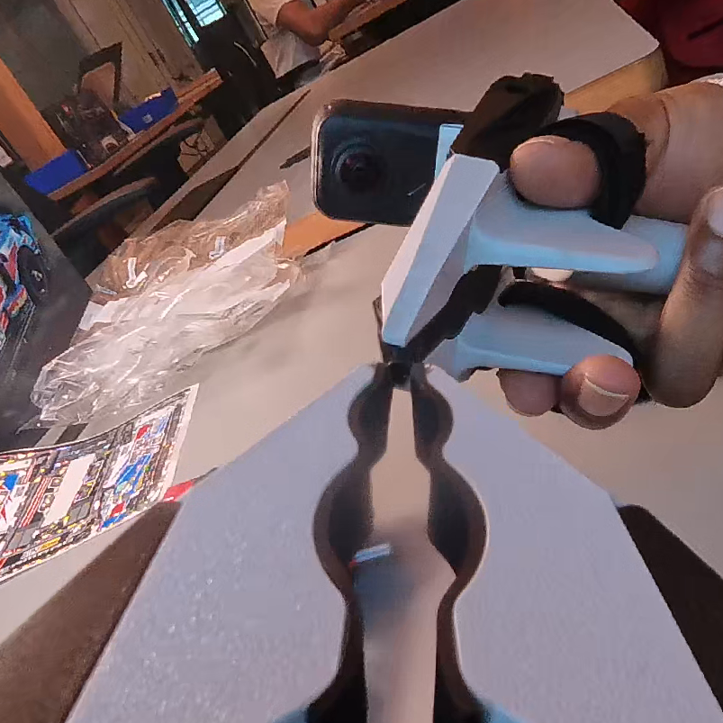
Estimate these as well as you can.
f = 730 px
camera depth of the spot at column 119, row 468	534 millimeters.
camera depth of the spot at column 394, row 114	287 millimeters.
camera depth of the spot at column 234, row 181	1137 millimeters.
